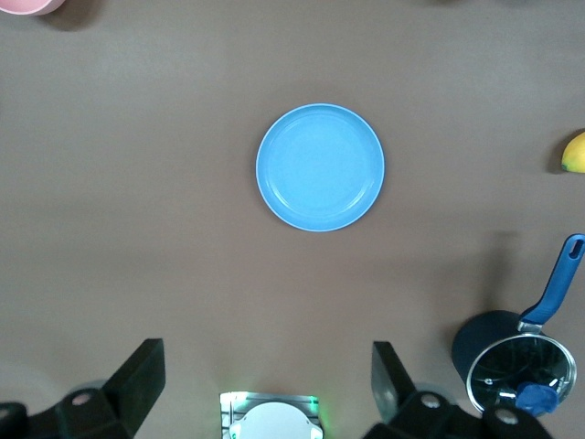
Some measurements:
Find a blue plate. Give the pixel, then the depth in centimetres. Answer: [320, 166], 55.7 cm
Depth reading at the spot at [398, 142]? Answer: 55.0 cm
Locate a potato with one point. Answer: no potato visible
